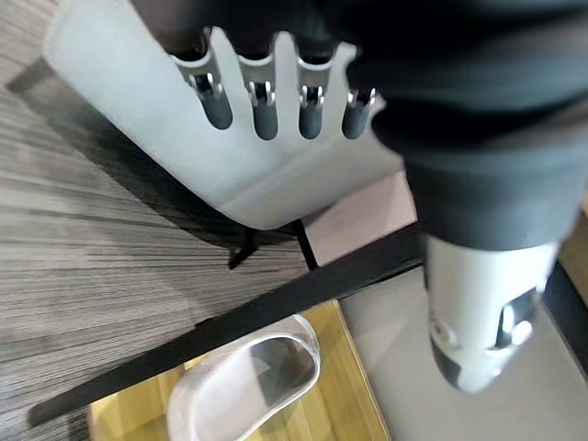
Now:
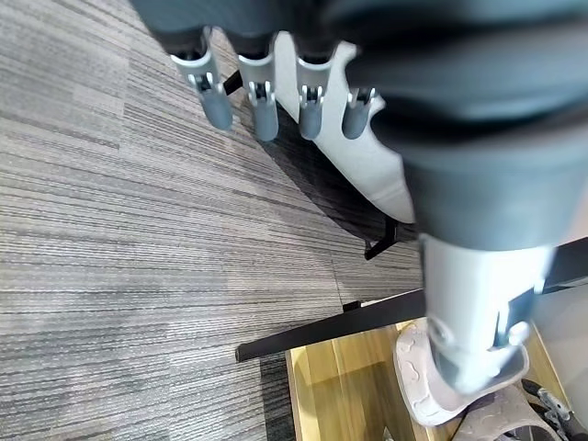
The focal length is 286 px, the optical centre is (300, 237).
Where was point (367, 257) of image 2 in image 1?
[231, 267]
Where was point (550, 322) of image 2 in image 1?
[361, 319]
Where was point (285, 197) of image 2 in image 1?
[116, 211]
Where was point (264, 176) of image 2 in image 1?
[82, 189]
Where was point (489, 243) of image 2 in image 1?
on the gripper
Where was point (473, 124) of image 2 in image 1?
on the gripper
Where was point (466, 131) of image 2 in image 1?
on the gripper
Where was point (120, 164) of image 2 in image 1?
out of view
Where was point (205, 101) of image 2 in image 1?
on the gripper
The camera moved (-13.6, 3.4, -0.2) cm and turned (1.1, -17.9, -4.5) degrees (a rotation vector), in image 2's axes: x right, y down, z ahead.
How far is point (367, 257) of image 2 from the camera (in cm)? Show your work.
In image 1: (231, 267)
Lens distortion: small
Corrected for the turn = (231, 267) rotated by (-1.1, 17.9, 4.5) degrees = (319, 270)
Parallax in x = 319 − 367 = -48 px
Pixels from centre = 319 − 300 = 19 px
Depth = (focal length × move right − pixels from centre × move ahead) ÷ parallax = (286 × (-13.6) − 19 × (-0.2)) ÷ (-48) = (-3889.6 − (-3.8)) ÷ (-48) = -3885.8 ÷ (-48) = 81.0 cm
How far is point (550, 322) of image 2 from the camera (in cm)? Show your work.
In image 1: (361, 319)
Lens distortion: small
Corrected for the turn = (361, 319) rotated by (-1.1, 17.9, 4.5) degrees = (457, 345)
Parallax in x = 457 − 550 = -93 px
Pixels from centre = 457 − 300 = 157 px
Depth = (focal length × move right − pixels from centre × move ahead) ÷ parallax = (286 × (-13.6) − 157 × (-0.2)) ÷ (-93) = (-3889.6 − (-31.4)) ÷ (-93) = -3858.2 ÷ (-93) = 41.5 cm
